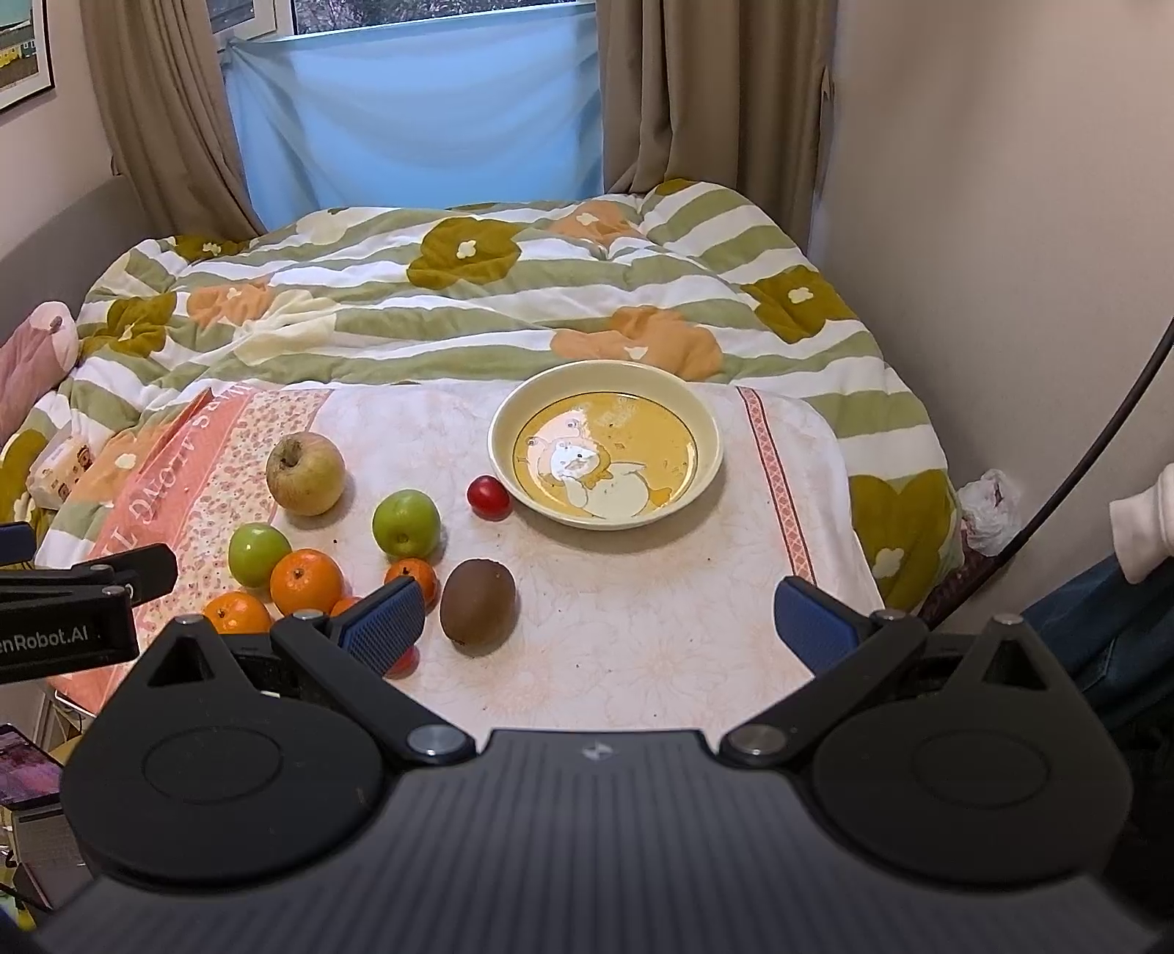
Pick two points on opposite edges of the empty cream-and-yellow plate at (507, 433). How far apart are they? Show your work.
Real size ≈ 19.8 cm
Edges: (490, 456), (720, 435)
Size in pixels = √((720 - 490)² + (456 - 435)²) = 231 px
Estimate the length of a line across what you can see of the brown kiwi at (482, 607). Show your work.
Real size ≈ 5.4 cm
Edges: (439, 607), (517, 607)
Size in pixels = 517 - 439 = 78 px
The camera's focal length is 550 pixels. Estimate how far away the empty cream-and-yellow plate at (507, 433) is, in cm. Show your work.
Depth = focal length · real size / size in pixels = 550 · 19.8 / 231 = 47.1 cm
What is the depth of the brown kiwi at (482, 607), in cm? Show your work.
Depth = focal length · real size / size in pixels = 550 · 5.4 / 78 = 38.1 cm
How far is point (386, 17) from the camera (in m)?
1.11
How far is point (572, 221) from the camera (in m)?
1.22
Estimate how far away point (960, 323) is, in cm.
87.8
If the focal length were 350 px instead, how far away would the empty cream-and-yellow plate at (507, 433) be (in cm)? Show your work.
Depth = focal length · real size / size in pixels = 350 · 19.8 / 231 = 30.0 cm
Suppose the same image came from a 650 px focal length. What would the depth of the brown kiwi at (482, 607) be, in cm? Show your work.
Depth = focal length · real size / size in pixels = 650 · 5.4 / 78 = 45.0 cm
